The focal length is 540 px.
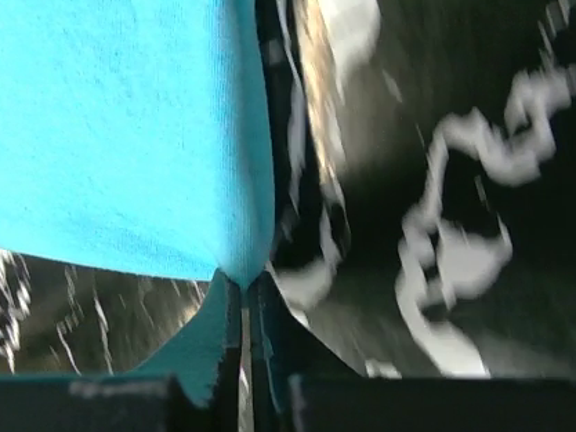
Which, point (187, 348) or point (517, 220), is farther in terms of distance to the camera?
point (517, 220)

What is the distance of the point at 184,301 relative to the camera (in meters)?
0.17

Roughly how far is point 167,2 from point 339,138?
51 millimetres

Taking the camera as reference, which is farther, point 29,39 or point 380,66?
point 29,39

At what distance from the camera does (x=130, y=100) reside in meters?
0.14

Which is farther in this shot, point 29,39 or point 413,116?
point 29,39

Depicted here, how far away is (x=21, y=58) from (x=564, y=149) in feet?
0.46

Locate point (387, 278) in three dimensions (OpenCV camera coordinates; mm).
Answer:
(25, 16, 139)

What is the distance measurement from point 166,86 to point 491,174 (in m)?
0.08

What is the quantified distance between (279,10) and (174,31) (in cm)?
2.5

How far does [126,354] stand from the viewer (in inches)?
7.86

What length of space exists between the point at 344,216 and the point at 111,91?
0.07 metres

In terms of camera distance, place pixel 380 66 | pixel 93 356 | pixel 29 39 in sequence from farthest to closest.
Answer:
1. pixel 93 356
2. pixel 29 39
3. pixel 380 66

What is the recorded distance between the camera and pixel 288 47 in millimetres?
125

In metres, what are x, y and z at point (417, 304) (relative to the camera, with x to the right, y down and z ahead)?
(0.032, 0.022, 0.138)

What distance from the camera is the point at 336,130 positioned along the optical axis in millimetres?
128

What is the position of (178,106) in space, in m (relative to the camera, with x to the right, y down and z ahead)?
(-0.027, -0.027, 0.133)

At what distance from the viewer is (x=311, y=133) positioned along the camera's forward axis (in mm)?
131

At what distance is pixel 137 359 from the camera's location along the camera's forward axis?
19.8cm

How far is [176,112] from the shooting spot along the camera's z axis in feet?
0.44

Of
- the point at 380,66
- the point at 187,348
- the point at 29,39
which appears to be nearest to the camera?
the point at 187,348

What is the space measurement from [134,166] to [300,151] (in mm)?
47

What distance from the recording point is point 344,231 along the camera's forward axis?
0.14 meters
